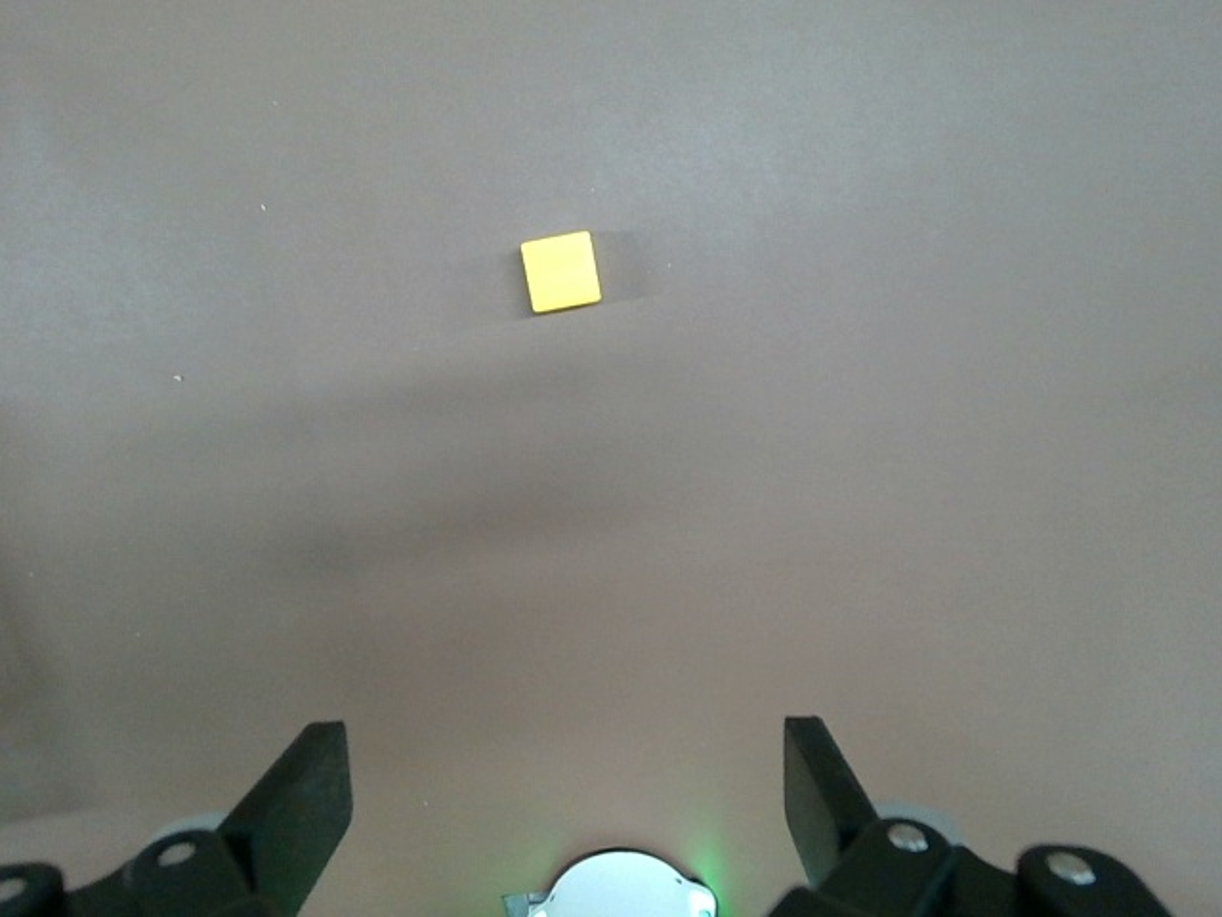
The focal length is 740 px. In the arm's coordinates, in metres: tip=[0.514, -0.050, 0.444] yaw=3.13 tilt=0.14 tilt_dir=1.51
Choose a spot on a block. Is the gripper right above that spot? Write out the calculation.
Block: pixel (562, 272)
Going straight down, the gripper lands at: (600, 392)
Gap right in the picture ≈ -0.025 m
Gap up in the picture ≈ 0.096 m
Picture right, in the arm's axes = (cos(yaw), sin(yaw)) = (cos(3.13), sin(3.13)) = (-1.000, 0.012)
Picture up, in the arm's axes = (-sin(yaw), cos(yaw)) = (-0.012, -1.000)
Move = gap right · picture right + gap up · picture up = -0.025 · (-1.000, 0.012) + 0.096 · (-0.012, -1.000) = (0.024, -0.096) m
Target = tip + move = (0.514, -0.050) + (0.024, -0.096) = (0.538, -0.146) m
Length of the move = √(0.024² + (-0.096)²) = 0.099 m
Lined up (within 0.02 m)? 0.099 ≥ 0.02, so no
